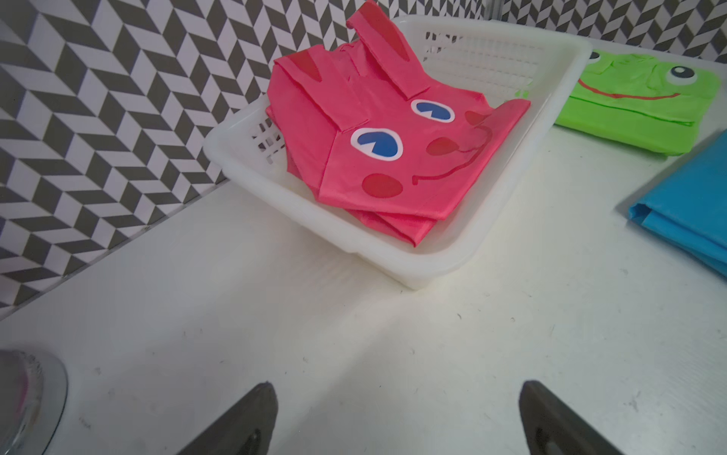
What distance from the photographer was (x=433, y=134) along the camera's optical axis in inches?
11.02

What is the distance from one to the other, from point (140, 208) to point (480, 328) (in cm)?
43.8

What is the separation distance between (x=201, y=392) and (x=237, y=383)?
31 millimetres

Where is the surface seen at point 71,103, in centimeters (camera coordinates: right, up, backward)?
(-31.4, 12.7, -26.6)

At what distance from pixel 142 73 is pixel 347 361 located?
371 millimetres

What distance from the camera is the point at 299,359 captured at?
0.718 feet

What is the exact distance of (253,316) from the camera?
24.5 centimetres

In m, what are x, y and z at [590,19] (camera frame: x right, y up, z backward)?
(0.457, 0.418, -0.531)

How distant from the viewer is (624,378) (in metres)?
0.19

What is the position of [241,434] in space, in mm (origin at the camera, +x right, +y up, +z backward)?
(-37, -54, -72)

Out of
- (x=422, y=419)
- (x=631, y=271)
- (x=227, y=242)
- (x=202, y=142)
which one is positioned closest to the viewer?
(x=422, y=419)

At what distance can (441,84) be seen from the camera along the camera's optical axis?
0.34 metres

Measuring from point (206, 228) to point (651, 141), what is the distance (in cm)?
54.7

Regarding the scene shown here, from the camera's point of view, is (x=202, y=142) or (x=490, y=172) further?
(x=202, y=142)

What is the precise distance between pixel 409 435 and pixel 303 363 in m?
0.10

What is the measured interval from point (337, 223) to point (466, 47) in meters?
0.33

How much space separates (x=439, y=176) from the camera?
230mm

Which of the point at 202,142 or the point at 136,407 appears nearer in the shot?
the point at 136,407

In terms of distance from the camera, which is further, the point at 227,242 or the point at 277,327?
the point at 227,242

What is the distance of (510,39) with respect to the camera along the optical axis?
317 millimetres

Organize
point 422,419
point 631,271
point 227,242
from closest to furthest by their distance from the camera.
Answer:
point 422,419 < point 631,271 < point 227,242

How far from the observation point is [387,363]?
8.26 inches

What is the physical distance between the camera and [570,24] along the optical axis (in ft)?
1.82
